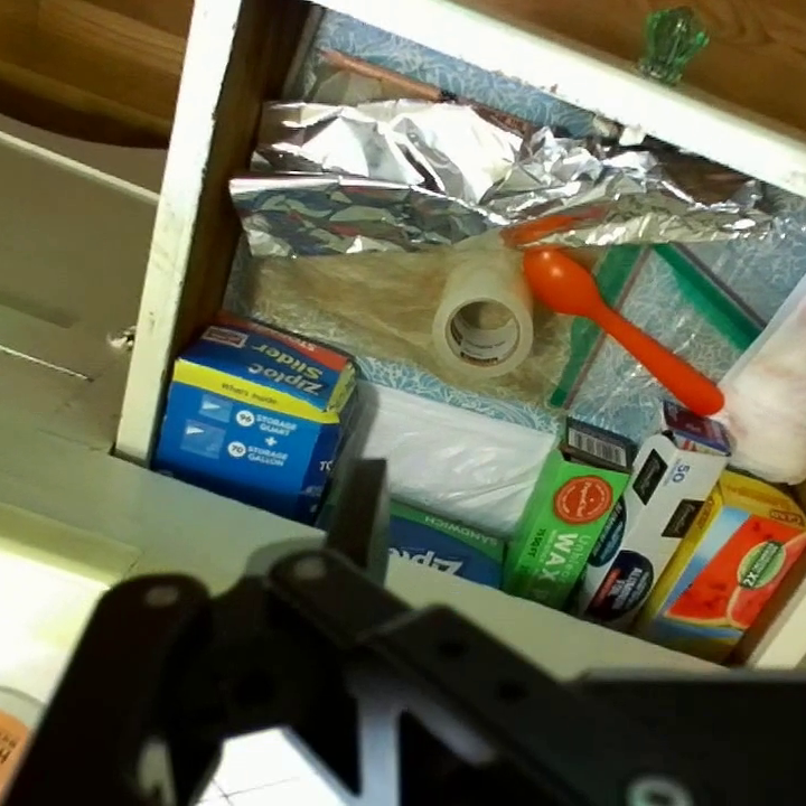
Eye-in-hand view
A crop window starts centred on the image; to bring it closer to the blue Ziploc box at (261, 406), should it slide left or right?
left
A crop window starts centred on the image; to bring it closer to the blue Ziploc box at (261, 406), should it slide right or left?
left
